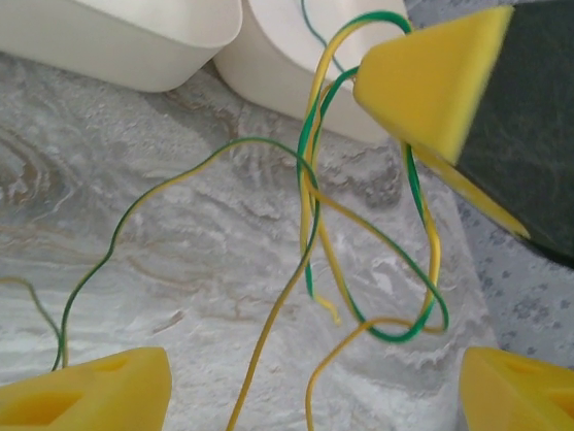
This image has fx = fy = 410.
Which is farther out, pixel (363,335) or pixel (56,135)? pixel (363,335)
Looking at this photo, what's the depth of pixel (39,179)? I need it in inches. 9.7
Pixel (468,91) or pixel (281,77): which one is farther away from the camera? pixel (281,77)
